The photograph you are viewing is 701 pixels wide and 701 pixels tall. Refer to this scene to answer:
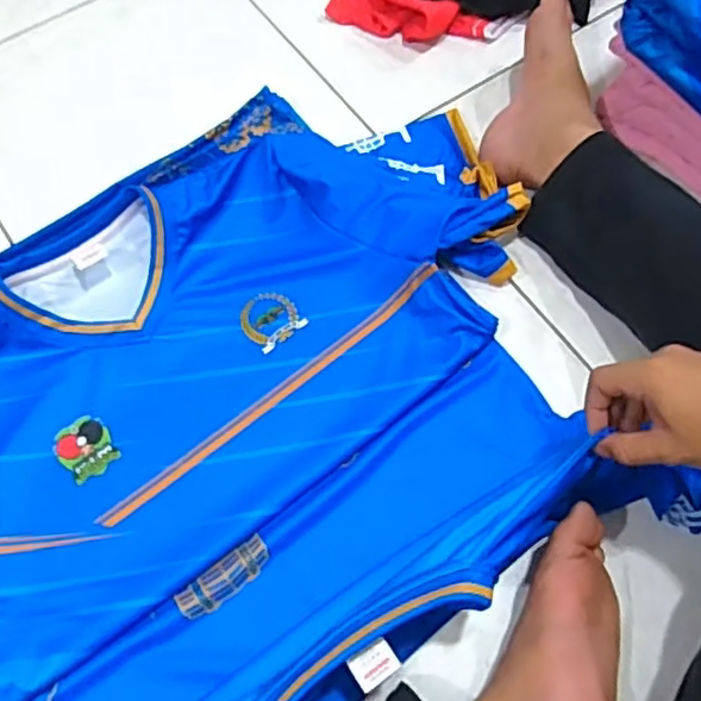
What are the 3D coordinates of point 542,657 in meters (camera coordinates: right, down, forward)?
(0.141, 0.225, 0.522)

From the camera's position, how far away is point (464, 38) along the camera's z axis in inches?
34.00

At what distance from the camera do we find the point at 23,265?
2.304ft

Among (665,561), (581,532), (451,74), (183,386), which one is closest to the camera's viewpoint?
(581,532)

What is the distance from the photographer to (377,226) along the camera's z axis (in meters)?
0.705

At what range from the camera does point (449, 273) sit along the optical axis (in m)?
0.715

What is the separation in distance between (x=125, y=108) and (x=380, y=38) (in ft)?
1.033

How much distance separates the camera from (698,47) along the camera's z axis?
25.10 inches

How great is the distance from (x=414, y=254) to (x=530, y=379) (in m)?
0.163

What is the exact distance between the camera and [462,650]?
0.595 m

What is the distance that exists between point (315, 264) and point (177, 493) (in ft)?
0.832

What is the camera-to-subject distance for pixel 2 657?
1.908 feet

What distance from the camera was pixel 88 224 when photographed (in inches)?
28.40

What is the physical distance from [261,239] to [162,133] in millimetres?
210

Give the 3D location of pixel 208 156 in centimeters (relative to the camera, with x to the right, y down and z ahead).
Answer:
(-15.0, -20.7, 76.8)

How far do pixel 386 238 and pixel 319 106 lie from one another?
8.94 inches

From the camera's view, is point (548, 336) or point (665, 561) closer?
point (665, 561)

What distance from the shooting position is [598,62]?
852 mm

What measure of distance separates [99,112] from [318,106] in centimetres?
25.3

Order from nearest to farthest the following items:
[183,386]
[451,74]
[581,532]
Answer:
[581,532] < [183,386] < [451,74]

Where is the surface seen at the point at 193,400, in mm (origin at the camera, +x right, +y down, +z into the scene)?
(-148, 47, 688)

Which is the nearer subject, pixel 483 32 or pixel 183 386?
pixel 183 386
